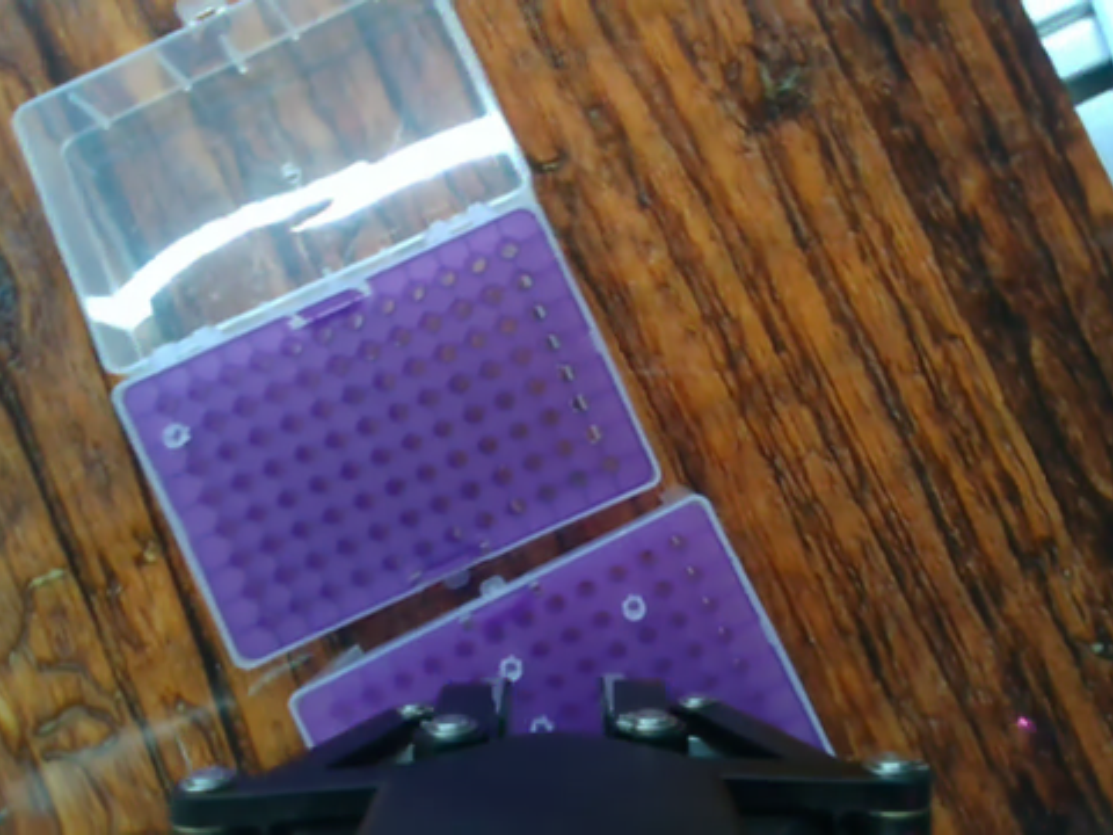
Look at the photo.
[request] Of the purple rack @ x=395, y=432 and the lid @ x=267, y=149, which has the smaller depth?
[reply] Should be the purple rack.
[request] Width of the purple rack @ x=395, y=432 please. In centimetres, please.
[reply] About 7.8 cm.
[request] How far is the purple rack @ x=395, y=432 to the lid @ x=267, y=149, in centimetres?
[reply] They're about 10.6 cm apart.
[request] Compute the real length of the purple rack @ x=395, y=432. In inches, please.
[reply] Looks like 4.7 in.
